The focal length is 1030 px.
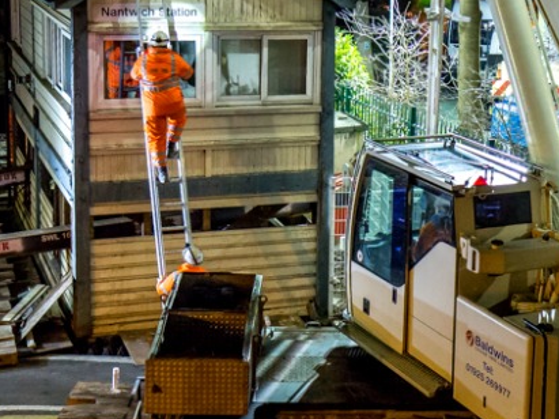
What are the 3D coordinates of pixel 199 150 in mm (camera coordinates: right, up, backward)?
(-1073, 795, -13954)

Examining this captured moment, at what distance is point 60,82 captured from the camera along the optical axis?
15019 mm

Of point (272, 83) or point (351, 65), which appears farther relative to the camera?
point (351, 65)

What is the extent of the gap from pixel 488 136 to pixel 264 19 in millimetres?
6170

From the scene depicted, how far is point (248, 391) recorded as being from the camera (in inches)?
283

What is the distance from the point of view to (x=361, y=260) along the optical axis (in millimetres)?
8381

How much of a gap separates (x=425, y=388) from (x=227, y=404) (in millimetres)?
1418

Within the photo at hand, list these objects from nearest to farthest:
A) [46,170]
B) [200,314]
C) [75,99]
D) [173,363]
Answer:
[173,363] → [200,314] → [75,99] → [46,170]

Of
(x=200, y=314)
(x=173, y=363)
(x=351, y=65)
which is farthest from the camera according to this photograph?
(x=351, y=65)

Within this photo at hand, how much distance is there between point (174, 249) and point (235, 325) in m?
5.71

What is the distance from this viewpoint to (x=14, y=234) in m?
13.5

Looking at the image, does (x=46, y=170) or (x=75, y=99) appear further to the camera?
(x=46, y=170)

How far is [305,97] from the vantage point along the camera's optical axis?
14314 mm

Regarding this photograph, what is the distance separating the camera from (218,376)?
712 cm

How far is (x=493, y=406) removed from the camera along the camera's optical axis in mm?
6818

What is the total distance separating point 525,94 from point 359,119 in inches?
407

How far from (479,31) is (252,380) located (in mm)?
13224

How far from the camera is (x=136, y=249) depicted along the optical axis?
13952 mm

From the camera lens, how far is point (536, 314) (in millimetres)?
6914

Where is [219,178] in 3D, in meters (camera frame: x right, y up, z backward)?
(-0.81, 0.42, -14.15)

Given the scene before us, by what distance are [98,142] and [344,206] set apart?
3596 mm

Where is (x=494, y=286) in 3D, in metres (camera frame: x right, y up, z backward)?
(1.51, -0.54, -7.22)

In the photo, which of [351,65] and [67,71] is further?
[351,65]
